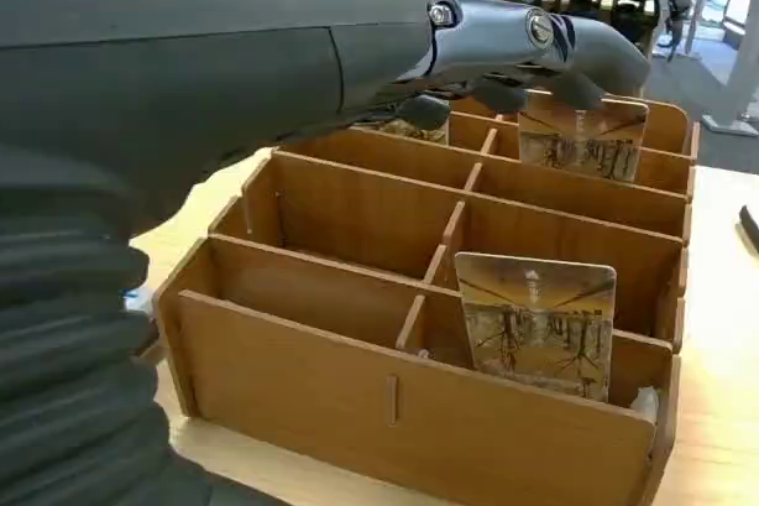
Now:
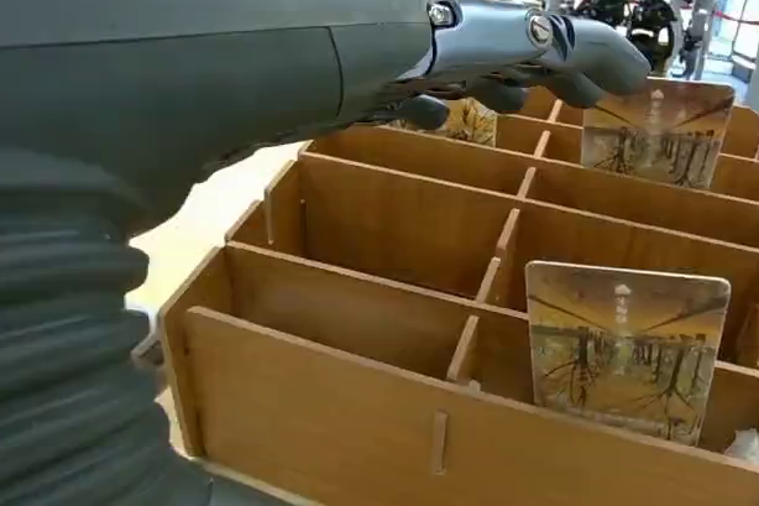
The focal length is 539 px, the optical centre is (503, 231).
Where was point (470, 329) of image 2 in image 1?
[417, 307]
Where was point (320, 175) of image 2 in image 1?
[292, 171]
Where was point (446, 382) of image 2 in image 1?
[398, 351]
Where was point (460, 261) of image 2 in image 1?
[413, 248]
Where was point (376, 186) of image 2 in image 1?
[341, 181]
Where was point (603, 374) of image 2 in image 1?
[526, 343]
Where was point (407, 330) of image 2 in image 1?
[366, 308]
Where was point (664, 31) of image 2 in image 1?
[650, 1]
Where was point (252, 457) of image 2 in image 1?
[239, 416]
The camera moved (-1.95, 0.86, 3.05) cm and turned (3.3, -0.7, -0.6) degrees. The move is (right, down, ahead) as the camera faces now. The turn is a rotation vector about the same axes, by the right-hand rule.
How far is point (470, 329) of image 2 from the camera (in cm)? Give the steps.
Same point in image 1: (417, 307)
Lens distortion: small
Without the rotation = (417, 307) rotated by (-3.3, 0.7, 0.6) degrees = (422, 338)
Parallax in x = 422 − 470 = -48 px
Pixels from centre = 422 − 503 = -81 px
Depth = (focal length × move right − pixels from centre × move ahead) / parallax = (539 × (-1.95) − (-81) × 3.05) / (-48) = (-1051.05 − (-247.05)) / (-48) = -804 / (-48) = 16.8 cm
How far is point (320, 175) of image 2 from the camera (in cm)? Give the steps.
Same point in image 1: (292, 171)
Lens distortion: small
Without the rotation = (292, 171) rotated by (-3.3, 0.7, 0.6) degrees = (301, 200)
Parallax in y = 200 − 175 = 25 px
Pixels from centre = 200 − 231 = -31 px
Depth = (focal length × move down − pixels from centre × move ahead) / parallax = (539 × 0.86 − (-31) × 3.05) / 25 = (463.54 − (-94.55)) / 25 = 558.09 / 25 = 22.3 cm
